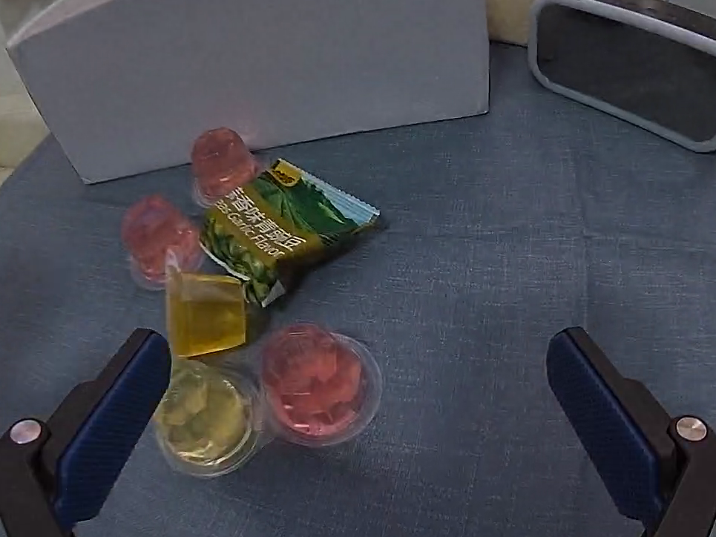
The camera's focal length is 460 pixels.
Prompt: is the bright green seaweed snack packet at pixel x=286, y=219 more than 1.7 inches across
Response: Yes

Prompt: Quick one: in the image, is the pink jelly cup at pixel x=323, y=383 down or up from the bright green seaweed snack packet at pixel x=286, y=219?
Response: Down

